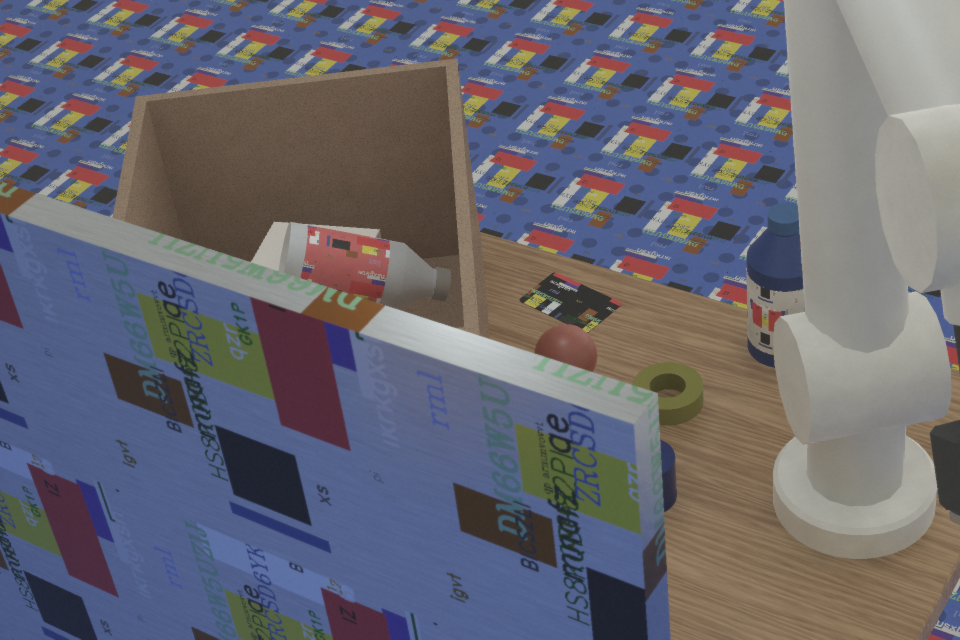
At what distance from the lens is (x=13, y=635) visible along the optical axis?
1.140 meters

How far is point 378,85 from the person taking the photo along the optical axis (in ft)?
5.223

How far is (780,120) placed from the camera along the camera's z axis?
322.2 cm

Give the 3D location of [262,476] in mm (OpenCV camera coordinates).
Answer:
(-107, 77, 845)

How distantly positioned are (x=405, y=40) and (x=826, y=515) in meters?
2.395

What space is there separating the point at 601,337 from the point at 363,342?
885 millimetres

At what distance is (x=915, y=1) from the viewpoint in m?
1.000

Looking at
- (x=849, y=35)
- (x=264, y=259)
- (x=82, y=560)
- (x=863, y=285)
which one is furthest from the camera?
(x=264, y=259)

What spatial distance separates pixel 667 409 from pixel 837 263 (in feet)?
0.953

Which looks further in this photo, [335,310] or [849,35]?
[849,35]

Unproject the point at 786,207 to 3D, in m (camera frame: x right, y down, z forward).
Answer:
(0.263, -0.097, 1.481)

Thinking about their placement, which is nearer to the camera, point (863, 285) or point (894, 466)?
point (863, 285)

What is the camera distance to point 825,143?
120.9 centimetres

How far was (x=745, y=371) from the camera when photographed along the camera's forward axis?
1.547 m

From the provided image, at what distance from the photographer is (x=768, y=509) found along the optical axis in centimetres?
141.5

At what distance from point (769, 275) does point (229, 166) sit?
52.3cm

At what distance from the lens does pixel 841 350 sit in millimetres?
1271
